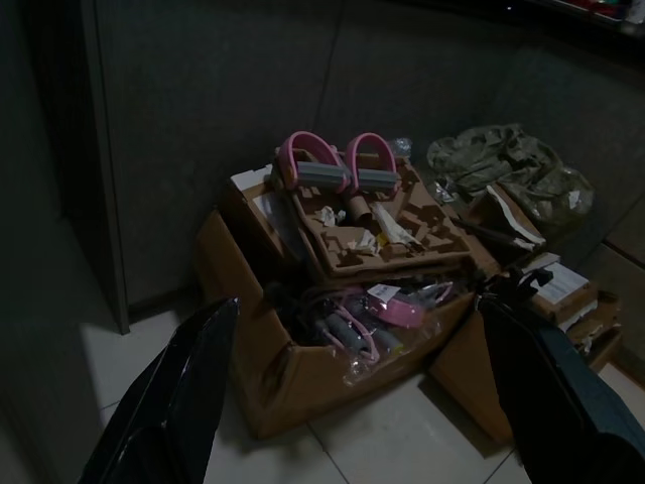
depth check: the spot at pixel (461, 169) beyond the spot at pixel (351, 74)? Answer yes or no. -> Yes
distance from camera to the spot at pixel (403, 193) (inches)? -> 34.7 inches
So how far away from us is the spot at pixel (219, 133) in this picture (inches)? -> 30.2 inches
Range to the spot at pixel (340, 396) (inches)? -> 34.0 inches
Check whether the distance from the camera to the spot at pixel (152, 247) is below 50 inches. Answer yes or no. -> Yes
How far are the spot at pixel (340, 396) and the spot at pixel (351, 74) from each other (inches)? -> 27.0 inches
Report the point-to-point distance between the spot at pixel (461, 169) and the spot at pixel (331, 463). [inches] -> 30.6 inches
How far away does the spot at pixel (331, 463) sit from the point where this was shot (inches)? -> 34.7 inches
